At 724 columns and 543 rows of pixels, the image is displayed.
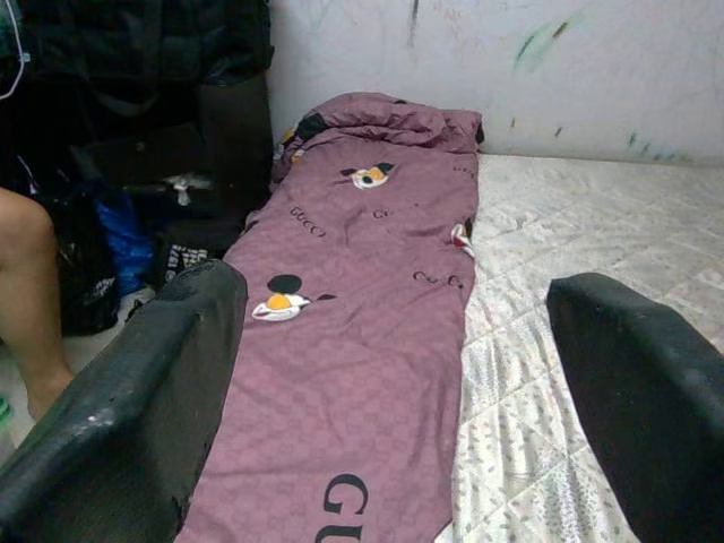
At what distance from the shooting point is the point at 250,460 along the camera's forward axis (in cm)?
48.9

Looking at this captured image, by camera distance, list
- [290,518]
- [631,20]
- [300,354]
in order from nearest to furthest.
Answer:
[290,518], [300,354], [631,20]

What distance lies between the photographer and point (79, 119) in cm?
107.4

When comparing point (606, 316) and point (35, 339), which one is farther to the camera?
point (35, 339)

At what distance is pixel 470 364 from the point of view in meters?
0.627

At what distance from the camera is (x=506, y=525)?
1.479 feet

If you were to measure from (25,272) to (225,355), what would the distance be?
1.001m

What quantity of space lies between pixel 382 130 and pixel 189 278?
119.5cm

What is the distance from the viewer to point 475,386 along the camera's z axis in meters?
0.595

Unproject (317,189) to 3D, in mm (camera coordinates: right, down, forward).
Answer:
(-99, -170, 1013)

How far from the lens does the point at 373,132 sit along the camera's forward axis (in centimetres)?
122.4

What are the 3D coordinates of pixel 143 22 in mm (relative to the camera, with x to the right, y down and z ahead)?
(-407, -455, 855)

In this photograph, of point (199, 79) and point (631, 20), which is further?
point (631, 20)

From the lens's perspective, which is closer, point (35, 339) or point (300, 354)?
point (300, 354)

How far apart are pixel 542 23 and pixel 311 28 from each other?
577 millimetres

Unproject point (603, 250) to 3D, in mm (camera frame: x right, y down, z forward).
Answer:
(451, -31, 863)

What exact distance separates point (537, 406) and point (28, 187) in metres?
1.207

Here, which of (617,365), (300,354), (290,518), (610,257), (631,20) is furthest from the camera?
(631,20)

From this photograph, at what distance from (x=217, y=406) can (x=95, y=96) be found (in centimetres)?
107.1

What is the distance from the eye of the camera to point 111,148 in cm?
106.5

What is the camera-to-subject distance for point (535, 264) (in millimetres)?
828

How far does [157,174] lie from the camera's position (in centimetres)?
108.8

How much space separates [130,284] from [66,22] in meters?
0.711
